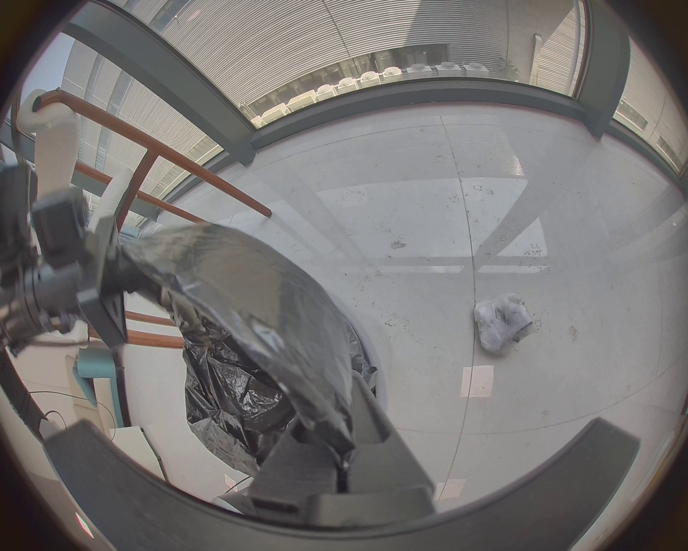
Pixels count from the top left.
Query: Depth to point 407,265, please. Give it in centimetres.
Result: about 38.3 cm
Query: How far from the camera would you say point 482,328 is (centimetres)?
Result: about 28.3 cm
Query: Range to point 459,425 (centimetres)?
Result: about 27.0 cm
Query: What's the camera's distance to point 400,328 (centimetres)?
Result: about 36.2 cm
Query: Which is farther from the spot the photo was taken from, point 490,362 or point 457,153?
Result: point 457,153
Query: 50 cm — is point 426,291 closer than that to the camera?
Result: yes
